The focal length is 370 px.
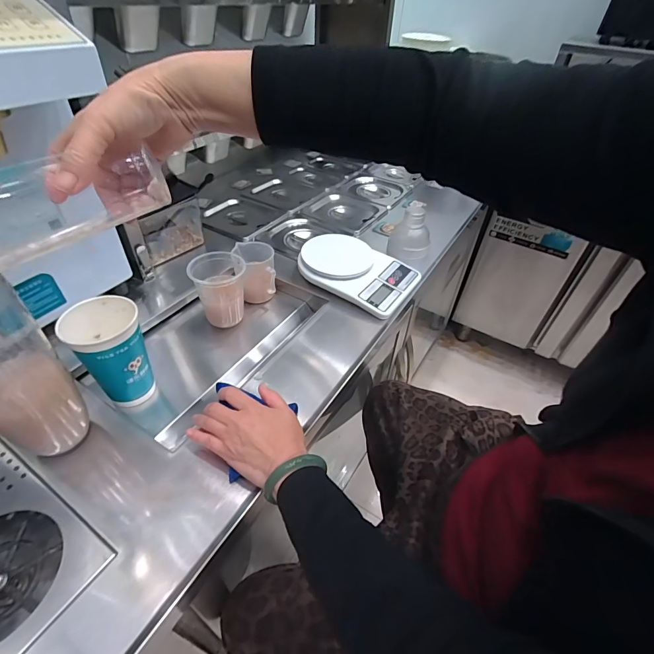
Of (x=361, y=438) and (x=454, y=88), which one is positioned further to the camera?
(x=361, y=438)

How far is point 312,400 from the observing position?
1.140 metres

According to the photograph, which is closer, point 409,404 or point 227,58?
point 227,58

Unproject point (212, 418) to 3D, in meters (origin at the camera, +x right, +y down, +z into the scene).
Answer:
(-0.130, 0.104, 0.418)

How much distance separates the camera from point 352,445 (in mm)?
1200

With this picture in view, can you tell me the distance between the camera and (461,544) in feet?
1.169

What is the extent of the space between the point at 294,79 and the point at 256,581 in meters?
0.571

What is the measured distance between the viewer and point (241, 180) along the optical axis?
0.942m

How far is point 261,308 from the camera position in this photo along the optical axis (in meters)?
0.670

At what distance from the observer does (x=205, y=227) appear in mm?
810

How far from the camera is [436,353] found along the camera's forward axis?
1514 mm

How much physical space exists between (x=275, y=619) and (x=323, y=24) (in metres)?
1.436

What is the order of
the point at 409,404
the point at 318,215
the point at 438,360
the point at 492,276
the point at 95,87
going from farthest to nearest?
the point at 438,360
the point at 492,276
the point at 318,215
the point at 409,404
the point at 95,87

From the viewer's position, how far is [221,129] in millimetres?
304

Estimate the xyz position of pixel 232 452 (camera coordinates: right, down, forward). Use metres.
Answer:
(-0.104, 0.137, 0.402)

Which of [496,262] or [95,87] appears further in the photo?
[496,262]

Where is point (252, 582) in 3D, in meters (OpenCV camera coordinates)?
(-0.098, 0.339, 0.487)

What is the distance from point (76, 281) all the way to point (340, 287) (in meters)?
0.418

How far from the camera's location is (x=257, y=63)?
0.940ft

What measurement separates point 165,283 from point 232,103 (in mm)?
458

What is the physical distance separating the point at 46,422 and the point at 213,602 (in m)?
0.322

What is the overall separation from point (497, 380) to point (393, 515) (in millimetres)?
1108

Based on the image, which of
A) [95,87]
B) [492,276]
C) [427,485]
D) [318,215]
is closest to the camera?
[95,87]
